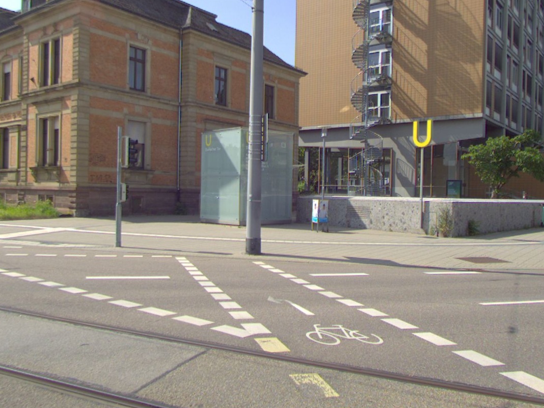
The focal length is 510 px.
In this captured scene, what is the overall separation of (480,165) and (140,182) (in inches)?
996

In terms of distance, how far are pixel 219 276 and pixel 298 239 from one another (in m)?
7.66

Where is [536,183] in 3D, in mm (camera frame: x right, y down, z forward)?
(21330, -1658, 41880)

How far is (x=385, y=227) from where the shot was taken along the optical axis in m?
21.7

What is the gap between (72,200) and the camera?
999 inches

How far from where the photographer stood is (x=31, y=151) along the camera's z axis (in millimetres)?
27976

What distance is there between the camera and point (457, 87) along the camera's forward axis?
4129 centimetres

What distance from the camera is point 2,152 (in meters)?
32.3

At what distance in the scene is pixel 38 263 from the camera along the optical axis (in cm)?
1039

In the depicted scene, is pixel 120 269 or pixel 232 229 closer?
pixel 120 269

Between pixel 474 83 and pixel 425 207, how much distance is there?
952 inches

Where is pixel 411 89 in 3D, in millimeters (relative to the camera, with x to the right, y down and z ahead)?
(11840, -9370, 43544)

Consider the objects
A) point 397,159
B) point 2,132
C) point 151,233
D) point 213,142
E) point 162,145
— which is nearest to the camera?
point 151,233

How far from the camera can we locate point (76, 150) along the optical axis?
25072 mm

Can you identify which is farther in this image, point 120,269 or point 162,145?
point 162,145

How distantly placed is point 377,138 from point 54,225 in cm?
3270

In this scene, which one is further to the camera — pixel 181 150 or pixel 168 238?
pixel 181 150

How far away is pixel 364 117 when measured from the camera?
4629 cm

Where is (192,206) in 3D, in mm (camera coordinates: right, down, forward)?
(-4820, 107, 30506)

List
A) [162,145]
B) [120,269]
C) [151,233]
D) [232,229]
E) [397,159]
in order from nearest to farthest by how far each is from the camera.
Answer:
[120,269] → [151,233] → [232,229] → [162,145] → [397,159]

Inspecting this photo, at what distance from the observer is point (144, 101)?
28357mm

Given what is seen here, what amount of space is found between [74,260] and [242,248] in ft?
16.0

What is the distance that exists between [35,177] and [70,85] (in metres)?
5.66
